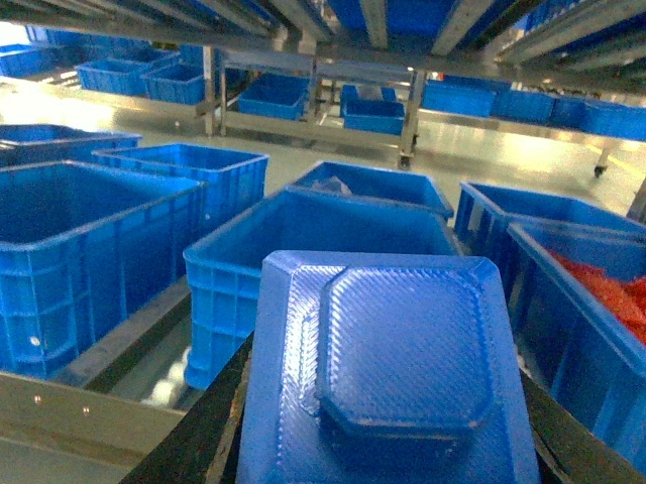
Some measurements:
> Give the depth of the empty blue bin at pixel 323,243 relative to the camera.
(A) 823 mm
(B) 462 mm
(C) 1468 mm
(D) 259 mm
A
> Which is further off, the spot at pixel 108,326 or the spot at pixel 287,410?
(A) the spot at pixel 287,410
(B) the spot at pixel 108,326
B
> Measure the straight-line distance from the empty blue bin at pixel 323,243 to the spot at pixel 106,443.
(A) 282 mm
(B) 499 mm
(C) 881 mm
B
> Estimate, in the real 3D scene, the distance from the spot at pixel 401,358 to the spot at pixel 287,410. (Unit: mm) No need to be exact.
19 mm
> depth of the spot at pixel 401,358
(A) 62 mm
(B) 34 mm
A
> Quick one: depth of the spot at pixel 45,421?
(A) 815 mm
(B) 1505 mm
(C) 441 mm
C
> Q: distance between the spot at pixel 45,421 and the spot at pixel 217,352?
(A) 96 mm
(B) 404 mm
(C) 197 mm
C
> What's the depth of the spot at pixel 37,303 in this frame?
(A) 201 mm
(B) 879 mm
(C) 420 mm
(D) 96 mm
C
